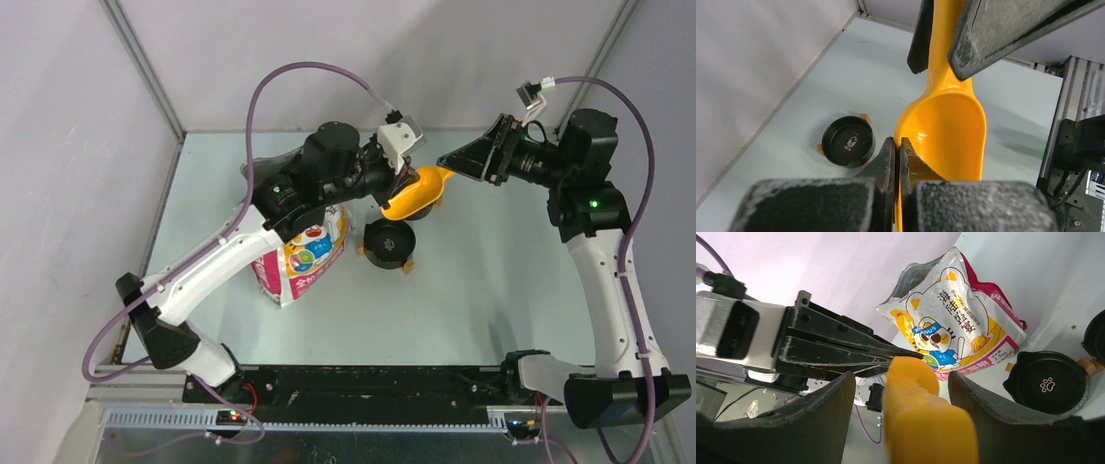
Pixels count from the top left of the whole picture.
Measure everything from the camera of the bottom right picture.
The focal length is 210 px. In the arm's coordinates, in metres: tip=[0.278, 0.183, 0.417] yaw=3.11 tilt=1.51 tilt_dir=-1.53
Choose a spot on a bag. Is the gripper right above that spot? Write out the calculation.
Bag: pixel (956, 324)
Going straight down, the gripper lands at: (923, 382)
Error right in the picture ≈ -0.073 m, after correcting for the viewing angle (in raw pixels, the point is right of the landing spot)
Error up in the picture ≈ 0.223 m
Picture right, in the arm's axes = (cos(yaw), sin(yaw)) = (cos(3.11), sin(3.11)) = (-1.000, 0.032)
Picture up, in the arm's axes = (-sin(yaw), cos(yaw)) = (-0.032, -1.000)
Move = error right · picture right + error up · picture up = -0.073 · (-1.000, 0.032) + 0.223 · (-0.032, -1.000) = (0.066, -0.225) m
Target = tip + move = (0.278, 0.183) + (0.066, -0.225) = (0.344, -0.042) m
Distance to move = √(0.066² + (-0.225)²) = 0.234 m
Lined up (within 0.02 m)? 0.234 ≥ 0.02, so no
